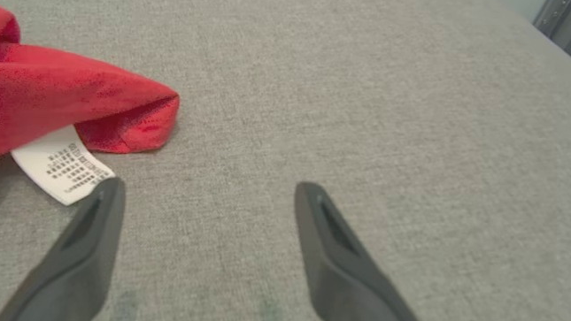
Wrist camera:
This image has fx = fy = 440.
what is distance of point (145, 271) to the camera
Reply in plain English. Answer: That's 14.0 cm.
How much larger is the depth of the white care label at (63, 164) than that of point (61, 282)? Reply in plain English. Answer: Roughly 8.4 cm farther from the camera.
need distance point (457, 176) to the white care label at (63, 164)
Reply in plain English. Answer: That's roughly 16.1 cm.
distance from point (61, 282) to point (296, 75)? Reply in plain English. Answer: Best guess: 17.6 cm.
If I'm looking through this camera, how far away is point (208, 91)? Reply in plain English. Answer: About 20.7 cm.
Compare point (296, 75) with point (464, 296): which one is closer to the camera? Reply in plain English. Answer: Point (464, 296) is closer.
